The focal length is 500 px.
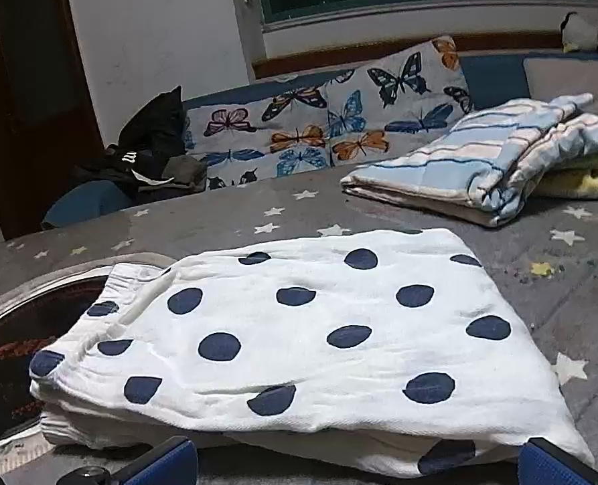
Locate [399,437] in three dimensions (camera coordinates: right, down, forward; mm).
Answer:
(37, 72, 172)

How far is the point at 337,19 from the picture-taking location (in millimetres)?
2405

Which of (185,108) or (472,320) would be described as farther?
(185,108)

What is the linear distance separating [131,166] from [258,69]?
0.855m

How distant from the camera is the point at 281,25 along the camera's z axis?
246.5 centimetres

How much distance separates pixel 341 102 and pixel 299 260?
5.470ft

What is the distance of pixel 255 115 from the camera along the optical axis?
1.923 m

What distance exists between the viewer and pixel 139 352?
0.236m

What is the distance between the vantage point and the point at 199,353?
22.8cm

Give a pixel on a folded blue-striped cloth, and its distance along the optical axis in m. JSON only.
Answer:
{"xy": [492, 159], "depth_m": 0.381}

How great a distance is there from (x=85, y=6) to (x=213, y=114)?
0.897 metres

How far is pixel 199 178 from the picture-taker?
1.788m

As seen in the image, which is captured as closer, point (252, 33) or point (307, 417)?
point (307, 417)

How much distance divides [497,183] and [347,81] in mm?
1595

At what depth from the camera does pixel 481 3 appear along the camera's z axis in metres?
2.264

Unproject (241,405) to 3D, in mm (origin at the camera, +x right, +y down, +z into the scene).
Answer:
(-24, 65, 194)

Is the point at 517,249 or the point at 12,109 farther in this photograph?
the point at 12,109

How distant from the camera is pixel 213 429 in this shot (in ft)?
0.621
